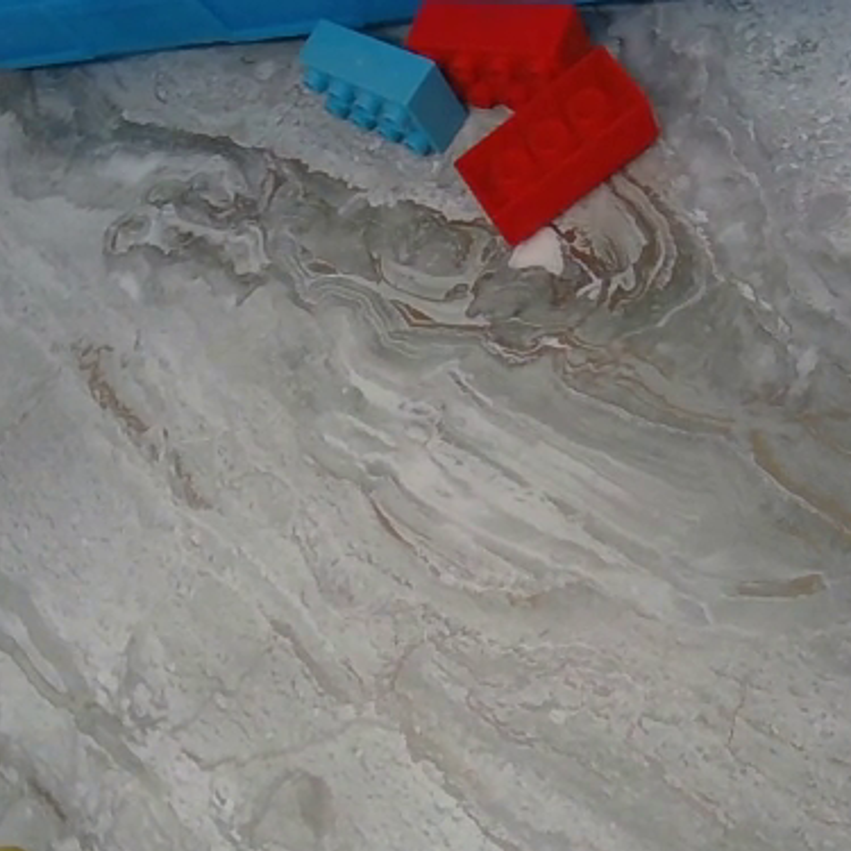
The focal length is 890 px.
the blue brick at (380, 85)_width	1.3 inches
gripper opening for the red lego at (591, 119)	1.4 inches
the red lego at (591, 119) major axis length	2.5 inches
